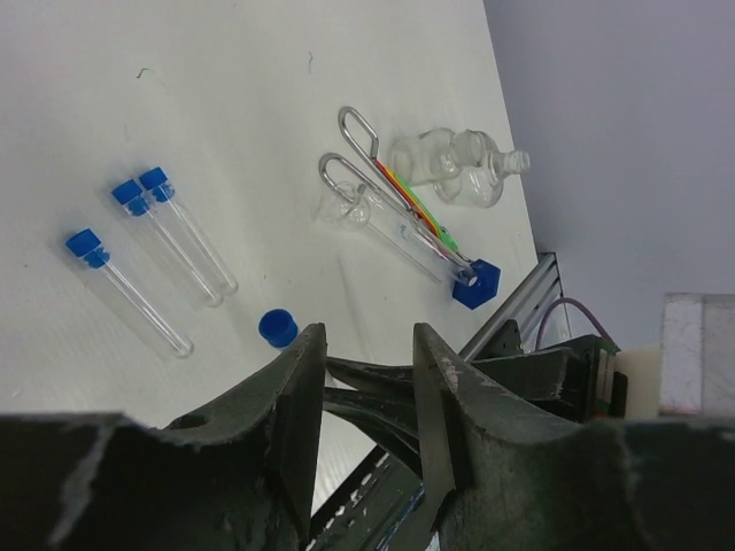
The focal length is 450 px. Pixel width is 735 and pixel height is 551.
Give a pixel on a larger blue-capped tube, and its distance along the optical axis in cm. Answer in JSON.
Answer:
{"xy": [477, 280], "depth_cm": 46.0}

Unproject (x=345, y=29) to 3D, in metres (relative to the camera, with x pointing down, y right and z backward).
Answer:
(-0.206, -0.025, -0.373)

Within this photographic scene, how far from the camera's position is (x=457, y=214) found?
503mm

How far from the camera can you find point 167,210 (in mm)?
249

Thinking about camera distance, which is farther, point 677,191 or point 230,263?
point 677,191

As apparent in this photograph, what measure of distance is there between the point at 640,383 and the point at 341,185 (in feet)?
0.853

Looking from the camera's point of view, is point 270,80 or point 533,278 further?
point 533,278

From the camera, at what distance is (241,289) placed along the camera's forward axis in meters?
0.284

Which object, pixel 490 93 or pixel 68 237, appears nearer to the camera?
pixel 68 237

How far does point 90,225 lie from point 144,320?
0.055 m

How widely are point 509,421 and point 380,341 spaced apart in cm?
31.8

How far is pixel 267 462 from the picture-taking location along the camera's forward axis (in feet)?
0.210

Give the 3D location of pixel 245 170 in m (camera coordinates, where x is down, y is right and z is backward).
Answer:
(-0.068, -0.084, -0.291)

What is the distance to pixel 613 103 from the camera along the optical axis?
60.0 centimetres

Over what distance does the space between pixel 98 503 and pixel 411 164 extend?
0.397 meters

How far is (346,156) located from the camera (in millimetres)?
366

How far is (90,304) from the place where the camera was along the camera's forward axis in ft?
0.714

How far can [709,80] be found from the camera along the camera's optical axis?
533 millimetres
